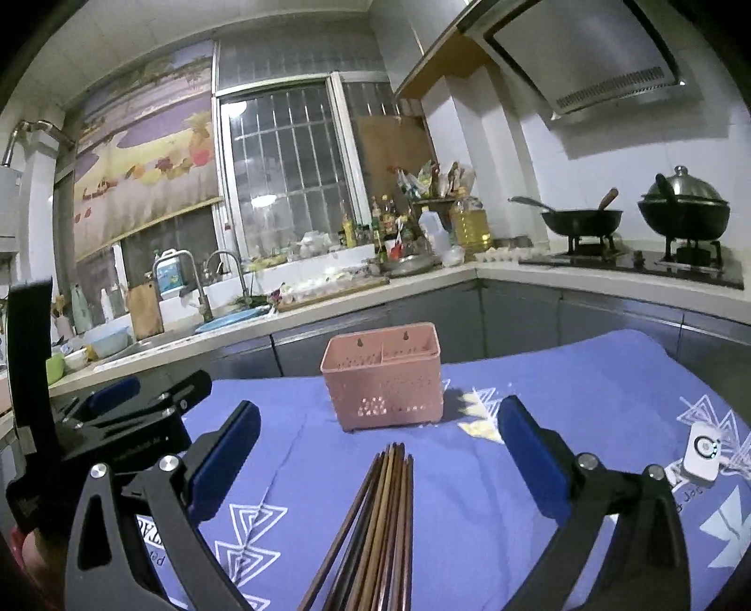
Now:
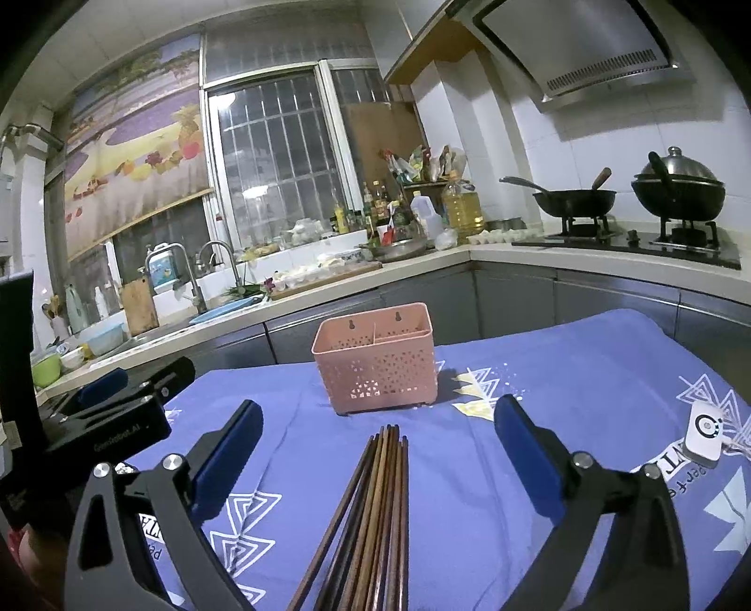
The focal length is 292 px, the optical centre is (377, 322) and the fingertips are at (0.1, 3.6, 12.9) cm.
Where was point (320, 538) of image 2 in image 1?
[325, 552]
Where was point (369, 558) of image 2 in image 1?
[373, 571]
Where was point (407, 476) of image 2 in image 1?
[412, 493]
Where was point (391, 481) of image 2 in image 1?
[396, 498]
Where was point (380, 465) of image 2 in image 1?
[386, 482]
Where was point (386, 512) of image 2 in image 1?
[390, 527]
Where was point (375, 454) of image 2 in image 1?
[381, 472]
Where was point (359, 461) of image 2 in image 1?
[365, 478]
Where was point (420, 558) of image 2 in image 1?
[423, 572]
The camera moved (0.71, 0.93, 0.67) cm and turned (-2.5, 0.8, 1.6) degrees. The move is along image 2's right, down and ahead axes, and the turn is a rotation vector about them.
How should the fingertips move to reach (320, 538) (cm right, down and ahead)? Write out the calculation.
Match in image 1: (325, 552)
Lens distortion: too large to triangulate
Depth by eye ≈ 21.0 cm
Right of the camera ≈ -5.3 cm
Down from the camera ≈ 19.9 cm
Offset = (right, down, depth) - fingertips = (-5.3, 19.9, 21.0) - (0.1, 3.6, 12.9) = (-5.4, 16.3, 8.1) cm
Between the fingers? no
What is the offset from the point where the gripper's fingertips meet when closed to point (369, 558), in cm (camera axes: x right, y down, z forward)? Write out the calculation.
Match in image 1: (373, 571)
Lens distortion: too large to triangulate
Depth by eye ≈ 17.6 cm
Right of the camera ≈ -0.7 cm
Down from the camera ≈ 18.9 cm
Offset = (right, down, depth) - fingertips = (-0.7, 18.9, 17.6) - (0.1, 3.6, 12.9) = (-0.8, 15.3, 4.7) cm
Between the fingers? no
